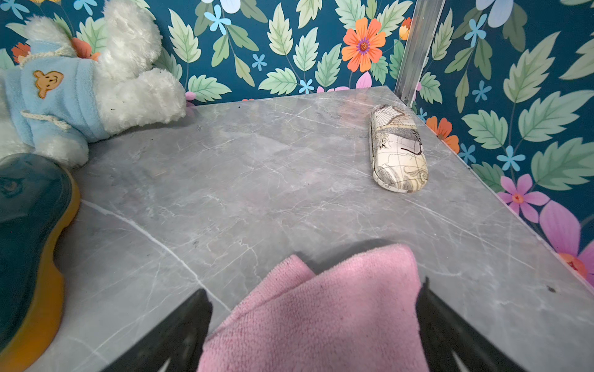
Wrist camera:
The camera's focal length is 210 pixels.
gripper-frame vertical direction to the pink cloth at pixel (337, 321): Down
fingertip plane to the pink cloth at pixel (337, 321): 1.9 cm
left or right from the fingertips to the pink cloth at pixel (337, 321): Right
